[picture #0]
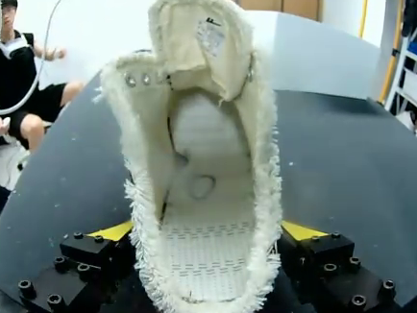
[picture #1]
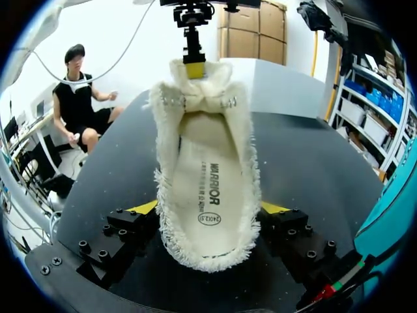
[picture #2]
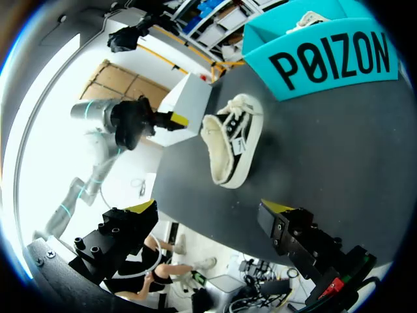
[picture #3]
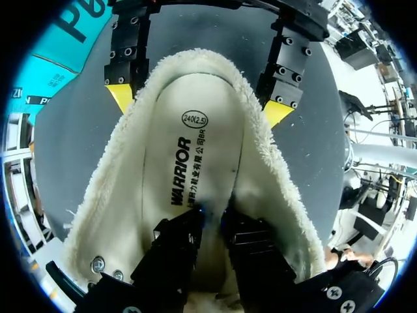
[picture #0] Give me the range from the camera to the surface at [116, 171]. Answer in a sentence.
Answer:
Looking through the camera, the surface at [116, 171] is about 0.171 meters away.
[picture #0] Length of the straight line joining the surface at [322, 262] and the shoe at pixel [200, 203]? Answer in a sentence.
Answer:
The distance separating the surface at [322, 262] and the shoe at pixel [200, 203] is roughly 0.088 meters.
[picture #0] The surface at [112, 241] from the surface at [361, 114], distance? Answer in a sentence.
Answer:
The distance of the surface at [112, 241] from the surface at [361, 114] is about 0.414 meters.
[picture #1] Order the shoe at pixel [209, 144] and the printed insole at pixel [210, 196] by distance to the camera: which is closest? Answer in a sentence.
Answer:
For the shoe at pixel [209, 144] versus the printed insole at pixel [210, 196], closer to the camera is the printed insole.
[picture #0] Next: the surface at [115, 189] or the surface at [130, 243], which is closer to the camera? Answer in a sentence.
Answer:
Of the surface at [115, 189] and the surface at [130, 243], the one in front from the camera's view is the surface at [130, 243].
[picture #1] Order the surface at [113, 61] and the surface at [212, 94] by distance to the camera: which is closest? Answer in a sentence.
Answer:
Between the surface at [113, 61] and the surface at [212, 94], the lens is nearest to the surface at [212, 94].
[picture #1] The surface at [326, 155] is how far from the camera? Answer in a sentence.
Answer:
Looking through the camera, the surface at [326, 155] is about 0.206 meters away.
